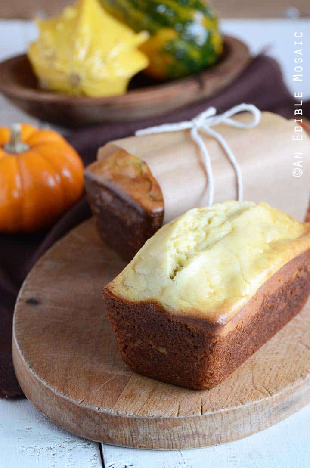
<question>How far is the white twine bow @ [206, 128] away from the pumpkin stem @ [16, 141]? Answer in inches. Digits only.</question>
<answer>6.5</answer>
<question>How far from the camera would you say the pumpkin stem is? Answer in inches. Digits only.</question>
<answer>27.3</answer>
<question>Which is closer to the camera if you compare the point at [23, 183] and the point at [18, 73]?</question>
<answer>point at [23, 183]</answer>
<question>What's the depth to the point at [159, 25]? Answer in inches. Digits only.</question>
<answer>31.8</answer>
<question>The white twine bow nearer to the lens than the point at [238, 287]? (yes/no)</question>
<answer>no</answer>
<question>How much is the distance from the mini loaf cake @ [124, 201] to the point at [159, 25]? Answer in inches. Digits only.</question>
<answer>10.9</answer>
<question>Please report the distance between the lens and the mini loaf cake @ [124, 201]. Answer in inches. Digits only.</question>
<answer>23.3</answer>
